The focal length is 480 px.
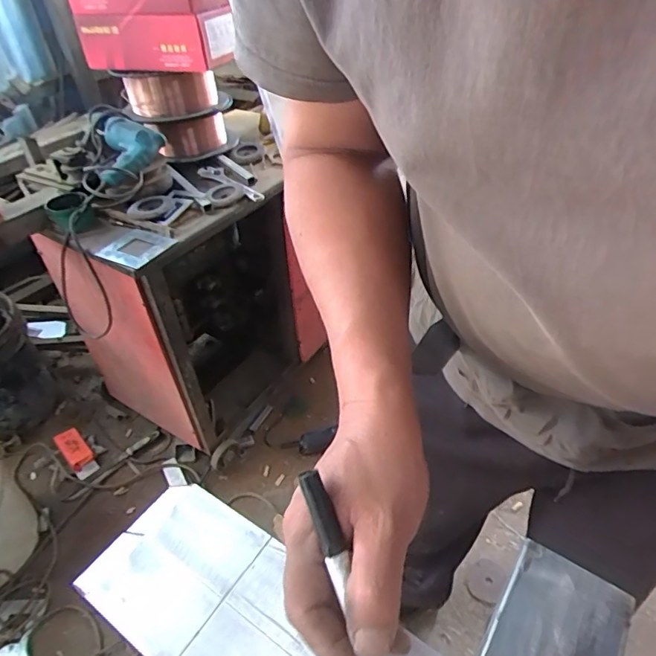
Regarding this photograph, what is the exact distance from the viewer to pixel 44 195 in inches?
43.64

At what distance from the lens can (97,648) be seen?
1.080m

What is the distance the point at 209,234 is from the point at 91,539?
0.915 meters

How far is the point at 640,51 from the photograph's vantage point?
161 millimetres

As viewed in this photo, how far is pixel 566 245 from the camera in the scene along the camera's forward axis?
23.5cm

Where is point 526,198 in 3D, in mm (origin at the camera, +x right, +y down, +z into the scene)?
(96, -63, 232)

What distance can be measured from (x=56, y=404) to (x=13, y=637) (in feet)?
2.580

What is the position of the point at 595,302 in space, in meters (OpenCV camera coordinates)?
(0.134, -0.013, 0.239)

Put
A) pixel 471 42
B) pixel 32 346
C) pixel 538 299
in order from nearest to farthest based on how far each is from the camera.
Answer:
pixel 471 42 → pixel 538 299 → pixel 32 346

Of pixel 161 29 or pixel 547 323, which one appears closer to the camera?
pixel 547 323

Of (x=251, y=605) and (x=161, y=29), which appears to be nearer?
(x=251, y=605)

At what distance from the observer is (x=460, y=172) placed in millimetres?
243

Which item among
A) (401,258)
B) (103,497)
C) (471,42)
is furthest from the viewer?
(103,497)

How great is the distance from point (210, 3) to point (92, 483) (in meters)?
1.304

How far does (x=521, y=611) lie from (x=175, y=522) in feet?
0.852

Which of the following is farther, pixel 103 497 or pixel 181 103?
pixel 103 497

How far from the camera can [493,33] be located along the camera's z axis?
0.181 meters

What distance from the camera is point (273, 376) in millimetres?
1613

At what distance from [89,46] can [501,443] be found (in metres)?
1.303

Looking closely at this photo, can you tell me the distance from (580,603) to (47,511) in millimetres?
1395

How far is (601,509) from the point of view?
21.81 inches

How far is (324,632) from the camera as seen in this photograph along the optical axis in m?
0.234

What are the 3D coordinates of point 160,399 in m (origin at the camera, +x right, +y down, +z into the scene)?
(-0.481, 0.206, 1.375)
